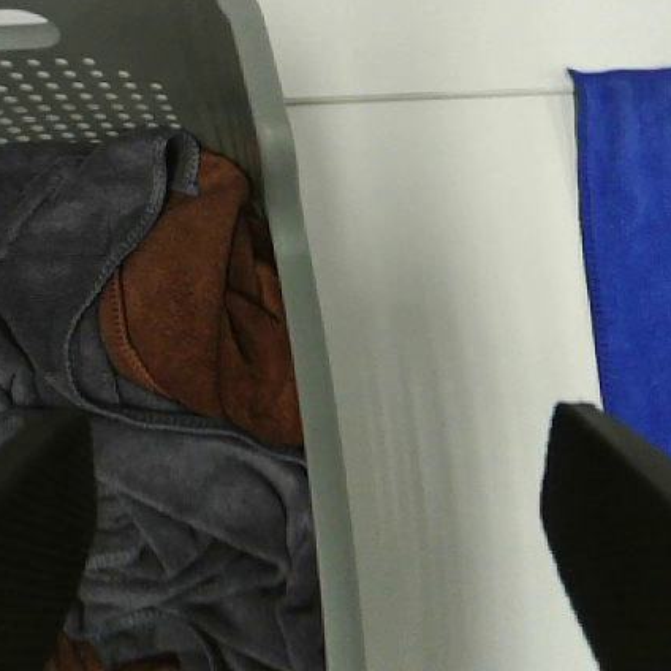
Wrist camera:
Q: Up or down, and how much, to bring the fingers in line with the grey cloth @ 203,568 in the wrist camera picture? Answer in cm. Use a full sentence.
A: In the eye-in-hand camera, the up/down gap between the gripper's aim and the grey cloth @ 203,568 is 17.9 centimeters down.
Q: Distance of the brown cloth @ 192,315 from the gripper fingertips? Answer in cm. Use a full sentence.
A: Measured from the fingertips, the brown cloth @ 192,315 is 23.3 centimeters away.
